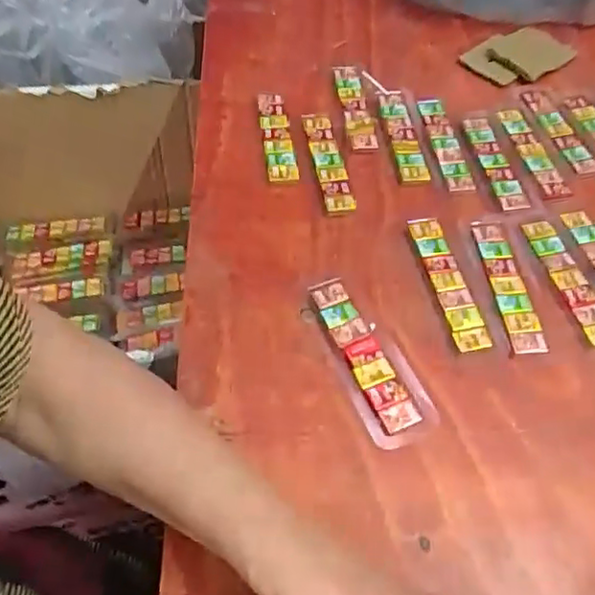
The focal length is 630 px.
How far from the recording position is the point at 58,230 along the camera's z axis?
835 millimetres

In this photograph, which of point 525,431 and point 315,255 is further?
point 315,255

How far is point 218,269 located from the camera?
0.477 m

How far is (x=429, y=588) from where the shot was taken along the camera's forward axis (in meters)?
0.362

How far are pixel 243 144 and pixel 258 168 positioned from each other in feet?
0.108

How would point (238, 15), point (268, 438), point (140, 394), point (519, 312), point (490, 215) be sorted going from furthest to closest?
point (238, 15), point (490, 215), point (519, 312), point (268, 438), point (140, 394)

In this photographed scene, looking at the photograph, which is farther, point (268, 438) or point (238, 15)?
point (238, 15)

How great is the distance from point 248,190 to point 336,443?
0.236 meters

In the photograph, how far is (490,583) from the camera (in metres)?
0.366

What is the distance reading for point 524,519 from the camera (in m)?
0.390

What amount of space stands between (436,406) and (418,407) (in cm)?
1.4

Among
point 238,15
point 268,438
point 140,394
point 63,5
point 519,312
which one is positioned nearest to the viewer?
point 140,394

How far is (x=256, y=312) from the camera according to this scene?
46.4cm

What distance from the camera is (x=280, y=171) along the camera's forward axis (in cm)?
53.9

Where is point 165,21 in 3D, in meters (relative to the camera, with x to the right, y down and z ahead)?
(-0.221, -0.460, 1.028)

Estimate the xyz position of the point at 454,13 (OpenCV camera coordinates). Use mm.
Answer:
(181, -327, 697)

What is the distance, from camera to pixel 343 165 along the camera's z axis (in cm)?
54.0

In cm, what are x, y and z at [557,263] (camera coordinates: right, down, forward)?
(20.5, -2.7, 49.0)

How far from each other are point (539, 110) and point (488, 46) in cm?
11.2

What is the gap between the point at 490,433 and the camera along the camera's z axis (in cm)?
41.6

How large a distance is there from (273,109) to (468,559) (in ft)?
1.330

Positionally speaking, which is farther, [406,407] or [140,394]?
[406,407]

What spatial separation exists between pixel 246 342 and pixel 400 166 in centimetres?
21.9
